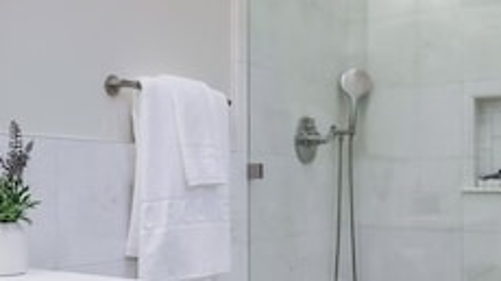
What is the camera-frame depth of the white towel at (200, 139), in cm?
175.3
